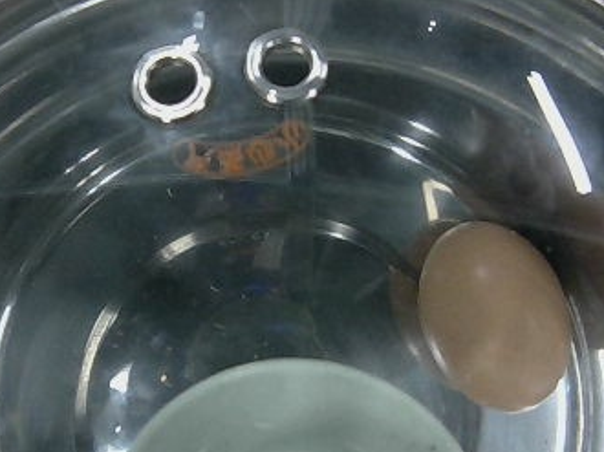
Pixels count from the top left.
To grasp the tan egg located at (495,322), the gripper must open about 0.04m.
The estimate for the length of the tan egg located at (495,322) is 0.06m.
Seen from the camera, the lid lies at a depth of 0.25m.
